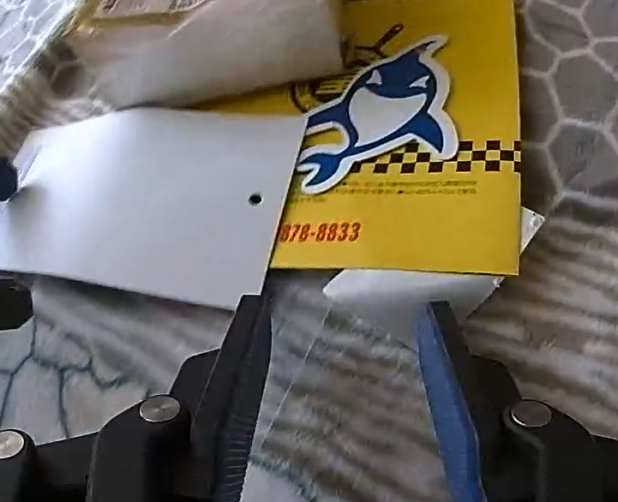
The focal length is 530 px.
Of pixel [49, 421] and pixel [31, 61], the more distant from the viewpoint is pixel [31, 61].
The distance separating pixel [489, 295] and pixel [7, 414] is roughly 147mm.
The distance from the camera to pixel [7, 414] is 143mm.
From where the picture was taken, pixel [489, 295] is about 127mm away.
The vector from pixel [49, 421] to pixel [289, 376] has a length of 75mm.
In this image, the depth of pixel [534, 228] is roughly 132mm.
